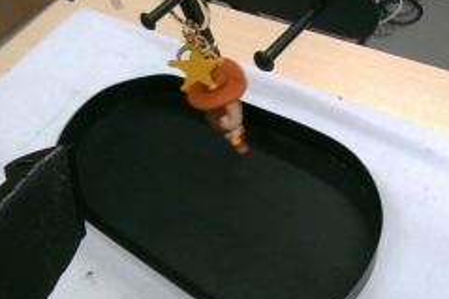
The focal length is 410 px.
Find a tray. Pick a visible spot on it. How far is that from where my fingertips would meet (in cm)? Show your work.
Where the fingertips would meet: pixel (262, 166), depth ≈ 11.2 cm
Tray: pixel (254, 224), depth ≈ 31.7 cm
Forward = object depth - fingertip depth = 31.7 - 11.2 = 20.5 cm
Right of the fingertips ≈ 1.0 cm
Down from the fingertips ≈ 5.7 cm
Distance = √(forward² + right² + down²) = √(20.5² + 1.0² + 5.7²) = 21.3 cm
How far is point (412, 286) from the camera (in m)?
0.269
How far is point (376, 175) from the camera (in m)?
0.319
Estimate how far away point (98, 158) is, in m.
0.394
